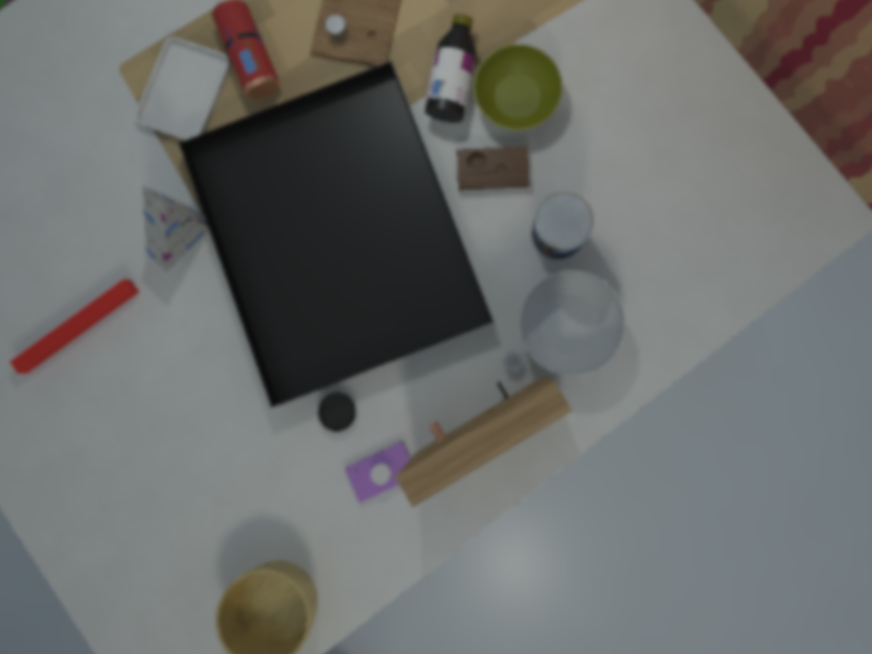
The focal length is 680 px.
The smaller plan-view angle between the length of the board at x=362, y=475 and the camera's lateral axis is 25°.
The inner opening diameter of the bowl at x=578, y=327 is 5.4 inches.
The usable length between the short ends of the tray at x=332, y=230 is 15.4 inches.
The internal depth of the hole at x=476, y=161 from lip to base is 0.5 inches.
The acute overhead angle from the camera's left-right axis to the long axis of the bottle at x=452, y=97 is 79°.
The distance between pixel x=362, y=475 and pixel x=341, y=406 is 3.9 inches.
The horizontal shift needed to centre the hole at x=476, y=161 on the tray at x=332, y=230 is 8.7 inches.
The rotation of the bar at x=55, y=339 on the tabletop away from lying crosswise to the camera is 36°.
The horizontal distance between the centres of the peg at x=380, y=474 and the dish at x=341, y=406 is 4.1 inches.
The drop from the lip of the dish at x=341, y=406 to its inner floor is 0.3 inches.
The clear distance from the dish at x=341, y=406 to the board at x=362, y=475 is 1.8 inches.
